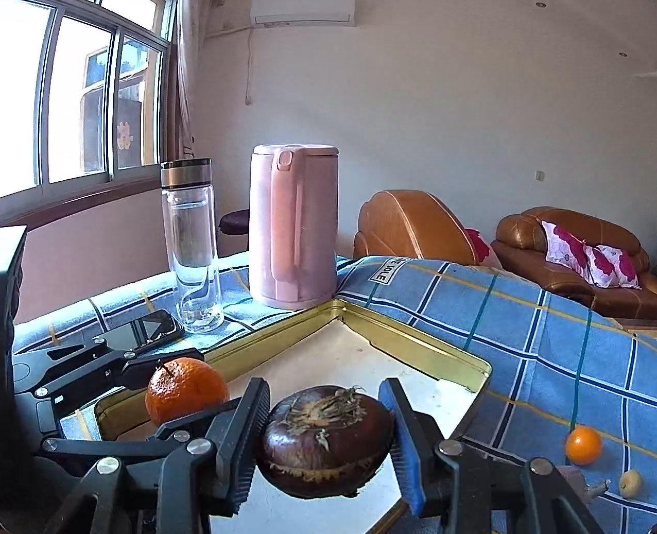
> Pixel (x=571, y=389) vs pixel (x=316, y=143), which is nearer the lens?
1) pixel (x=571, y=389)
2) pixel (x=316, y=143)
1)
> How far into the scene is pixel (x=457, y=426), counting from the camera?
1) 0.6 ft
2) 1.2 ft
1)
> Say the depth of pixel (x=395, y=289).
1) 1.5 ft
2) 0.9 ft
1)
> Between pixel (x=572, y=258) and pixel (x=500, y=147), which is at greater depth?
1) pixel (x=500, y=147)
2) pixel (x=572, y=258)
1)
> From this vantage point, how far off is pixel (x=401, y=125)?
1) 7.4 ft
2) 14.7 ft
1)
